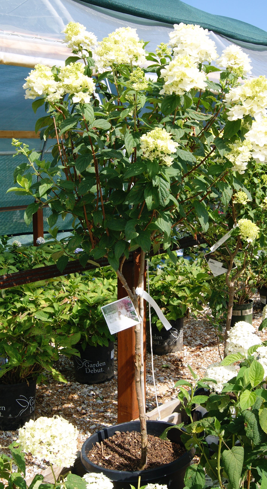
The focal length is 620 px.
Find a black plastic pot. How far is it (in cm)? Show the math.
Position in the image: (94, 364)
Opposite edges: (76, 378), (113, 348)
Size in the image = sqrt((113 - 76)^2 + (378 - 348)^2) = 48 px
Real size: about 26.4 cm
Distance from the camera = focal length * real size / size in the image = 620 * 26.4 / 48 = 341.0 cm
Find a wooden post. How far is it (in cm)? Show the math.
Position in the image: (129, 348)
Opposite edges: (125, 421), (135, 251)
Size in the image = sqrt((135 - 125)^2 + (421 - 251)^2) = 170 px
Real size: about 73.2 cm
Distance from the camera = focal length * real size / size in the image = 620 * 73.2 / 170 = 267.0 cm
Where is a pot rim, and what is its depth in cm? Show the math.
Position in the image: (135, 472)
Opposite edges: (80, 456), (192, 456)
Size in the image = 192 - 80 = 112 px
Real size: about 40.6 cm
Distance from the camera = focal length * real size / size in the image = 620 * 40.6 / 112 = 224.8 cm
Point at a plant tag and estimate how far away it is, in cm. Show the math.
Position in the image: (154, 306)
Opposite edges: (138, 287), (170, 328)
Size in the image = sqrt((170 - 138)^2 + (328 - 287)^2) = 52 px
Real size: about 20.5 cm
Distance from the camera = focal length * real size / size in the image = 620 * 20.5 / 52 = 244.4 cm
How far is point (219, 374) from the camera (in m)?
2.268
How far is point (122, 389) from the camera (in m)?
2.674
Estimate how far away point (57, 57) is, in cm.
347.1
